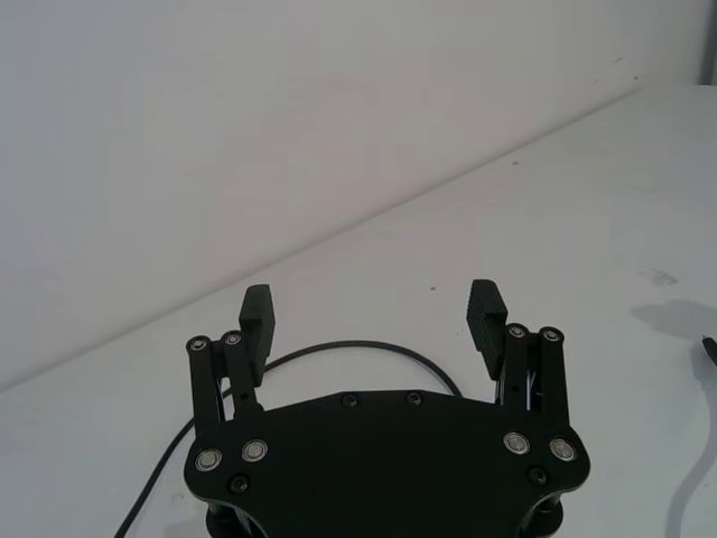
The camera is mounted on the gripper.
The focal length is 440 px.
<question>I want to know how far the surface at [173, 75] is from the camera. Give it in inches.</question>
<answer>15.5 inches</answer>
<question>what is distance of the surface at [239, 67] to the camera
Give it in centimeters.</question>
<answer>41.9 centimeters</answer>
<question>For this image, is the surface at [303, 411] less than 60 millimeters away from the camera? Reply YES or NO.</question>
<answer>NO</answer>
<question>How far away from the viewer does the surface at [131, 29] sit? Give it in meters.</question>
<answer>0.362 meters</answer>
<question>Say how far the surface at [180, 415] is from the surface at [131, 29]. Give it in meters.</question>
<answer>0.321 meters</answer>
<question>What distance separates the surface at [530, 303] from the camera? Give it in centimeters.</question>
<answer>37.9 centimeters</answer>
